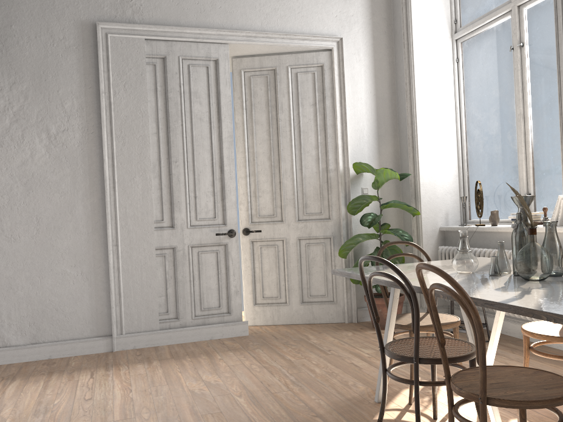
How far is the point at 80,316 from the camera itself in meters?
4.74

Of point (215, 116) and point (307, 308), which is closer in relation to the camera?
point (215, 116)

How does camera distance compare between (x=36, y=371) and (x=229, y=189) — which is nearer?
(x=36, y=371)

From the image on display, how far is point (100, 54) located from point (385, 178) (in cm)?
283

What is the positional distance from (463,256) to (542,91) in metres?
2.46

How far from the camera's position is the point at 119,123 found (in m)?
4.88

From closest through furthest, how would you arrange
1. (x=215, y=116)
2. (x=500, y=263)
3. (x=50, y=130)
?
1. (x=500, y=263)
2. (x=50, y=130)
3. (x=215, y=116)

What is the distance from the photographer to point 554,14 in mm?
3672

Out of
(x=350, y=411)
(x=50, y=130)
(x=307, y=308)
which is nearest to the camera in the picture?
(x=350, y=411)

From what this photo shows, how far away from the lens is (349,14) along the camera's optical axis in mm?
5598

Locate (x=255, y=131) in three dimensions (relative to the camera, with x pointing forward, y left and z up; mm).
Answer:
(5632, 275, 826)

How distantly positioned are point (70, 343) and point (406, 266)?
307 centimetres

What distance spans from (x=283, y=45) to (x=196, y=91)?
0.99 meters

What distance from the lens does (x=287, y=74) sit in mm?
5583

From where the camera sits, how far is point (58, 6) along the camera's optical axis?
4.75 meters

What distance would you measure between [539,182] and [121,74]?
3.78m

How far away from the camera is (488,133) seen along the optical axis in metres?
5.14

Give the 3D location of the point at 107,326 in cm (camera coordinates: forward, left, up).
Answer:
(480, 155, -103)

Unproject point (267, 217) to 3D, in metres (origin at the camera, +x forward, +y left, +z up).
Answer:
(5.61, 0.15, -0.07)

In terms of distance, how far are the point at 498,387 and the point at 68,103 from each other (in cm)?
417

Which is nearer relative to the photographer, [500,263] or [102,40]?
[500,263]

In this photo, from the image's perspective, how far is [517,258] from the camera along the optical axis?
2374 mm

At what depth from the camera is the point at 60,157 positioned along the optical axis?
472 centimetres
